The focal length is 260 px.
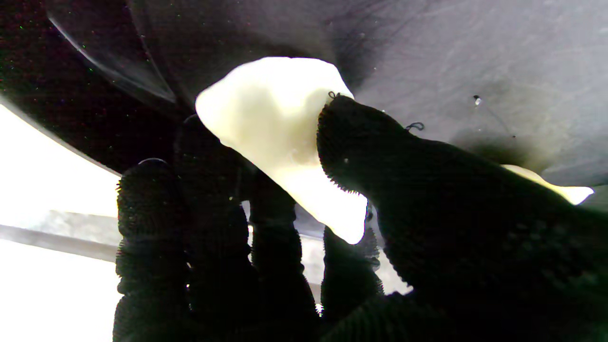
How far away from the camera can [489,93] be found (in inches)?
3.00

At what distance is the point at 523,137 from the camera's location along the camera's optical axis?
0.093 m

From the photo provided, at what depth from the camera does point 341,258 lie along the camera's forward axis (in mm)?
121

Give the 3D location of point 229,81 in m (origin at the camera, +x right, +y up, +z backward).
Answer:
(-0.021, 0.029, -0.083)

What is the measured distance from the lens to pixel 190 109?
3.98 inches

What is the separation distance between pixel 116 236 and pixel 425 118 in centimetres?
46.0

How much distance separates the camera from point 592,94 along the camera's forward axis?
0.071 meters

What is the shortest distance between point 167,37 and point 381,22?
0.056m

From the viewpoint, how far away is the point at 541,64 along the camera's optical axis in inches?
2.57

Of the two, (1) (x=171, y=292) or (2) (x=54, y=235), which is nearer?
(1) (x=171, y=292)

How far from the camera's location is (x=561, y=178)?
0.114 m

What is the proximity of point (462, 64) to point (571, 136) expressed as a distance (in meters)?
0.057

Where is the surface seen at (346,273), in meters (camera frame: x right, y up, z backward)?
(0.023, -0.046, -0.118)

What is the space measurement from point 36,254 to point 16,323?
0.312ft

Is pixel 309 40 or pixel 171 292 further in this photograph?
pixel 171 292

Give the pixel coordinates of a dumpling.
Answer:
(270, 128)

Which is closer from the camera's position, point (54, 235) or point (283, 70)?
point (283, 70)

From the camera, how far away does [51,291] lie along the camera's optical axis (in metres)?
0.362
